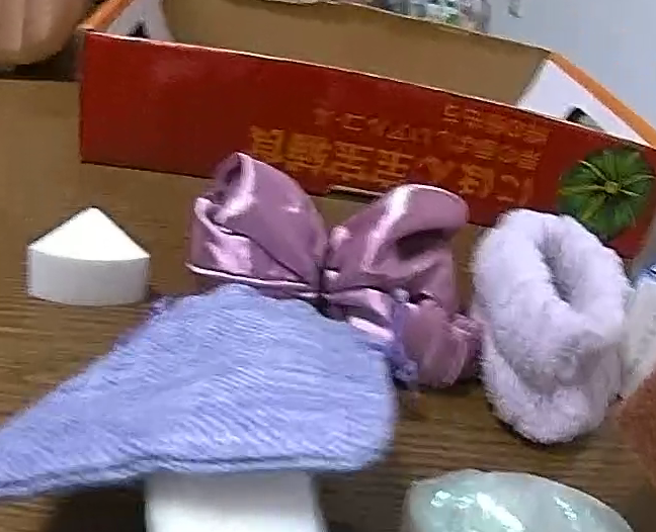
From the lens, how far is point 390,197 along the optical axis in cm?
27.2

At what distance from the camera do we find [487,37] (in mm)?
589

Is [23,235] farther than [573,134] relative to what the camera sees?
No

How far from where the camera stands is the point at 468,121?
383mm

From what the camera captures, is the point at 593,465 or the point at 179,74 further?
the point at 179,74

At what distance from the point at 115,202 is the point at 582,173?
24.8cm

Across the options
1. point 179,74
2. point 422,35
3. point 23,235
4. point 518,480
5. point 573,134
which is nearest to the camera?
point 518,480

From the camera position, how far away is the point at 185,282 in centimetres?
30.4

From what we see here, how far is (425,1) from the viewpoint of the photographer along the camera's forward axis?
2.002 m

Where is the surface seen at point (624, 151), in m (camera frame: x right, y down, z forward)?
(0.164, -0.066, 0.396)

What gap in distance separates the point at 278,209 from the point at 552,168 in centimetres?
19.7

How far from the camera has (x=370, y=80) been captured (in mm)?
369

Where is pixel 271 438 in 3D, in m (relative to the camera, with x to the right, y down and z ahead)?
(-0.010, 0.030, 0.130)

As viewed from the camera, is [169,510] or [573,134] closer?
[169,510]

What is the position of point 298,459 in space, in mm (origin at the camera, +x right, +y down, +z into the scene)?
(-5, 33, 128)

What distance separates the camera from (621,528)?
15.4cm

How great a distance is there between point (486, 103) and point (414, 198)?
0.132m

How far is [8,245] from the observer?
30.0 cm

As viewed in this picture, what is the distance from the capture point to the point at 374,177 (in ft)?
1.303

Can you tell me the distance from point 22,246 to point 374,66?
0.369 m

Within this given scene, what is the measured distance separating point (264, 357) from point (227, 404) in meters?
0.021

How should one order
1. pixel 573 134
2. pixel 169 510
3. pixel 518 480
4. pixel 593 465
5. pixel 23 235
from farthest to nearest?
1. pixel 573 134
2. pixel 23 235
3. pixel 593 465
4. pixel 518 480
5. pixel 169 510

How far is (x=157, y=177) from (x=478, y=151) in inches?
6.59
